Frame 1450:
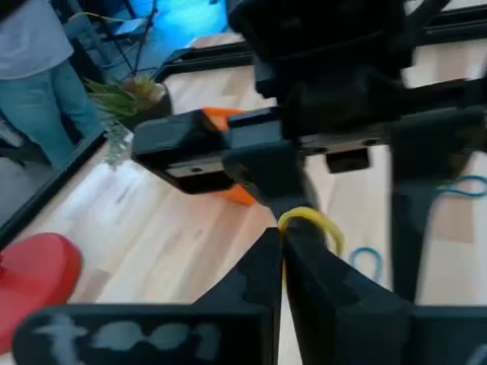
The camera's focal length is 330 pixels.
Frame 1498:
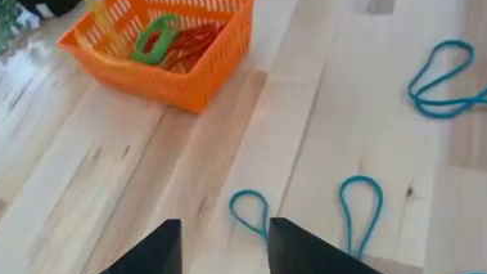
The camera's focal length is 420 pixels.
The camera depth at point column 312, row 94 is 34.7 cm.
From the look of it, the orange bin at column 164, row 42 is 39.2 cm from the camera.
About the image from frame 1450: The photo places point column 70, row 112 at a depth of 185.2 cm.
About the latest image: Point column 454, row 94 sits 32.2 cm from the camera.
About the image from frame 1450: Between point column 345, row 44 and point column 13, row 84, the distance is 183.1 cm.
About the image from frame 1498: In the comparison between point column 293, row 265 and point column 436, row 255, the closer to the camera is point column 293, row 265.
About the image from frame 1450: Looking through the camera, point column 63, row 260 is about 39.2 cm away.
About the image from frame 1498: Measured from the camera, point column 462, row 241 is 25.4 cm away.
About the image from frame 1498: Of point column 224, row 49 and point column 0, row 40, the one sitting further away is point column 0, row 40.
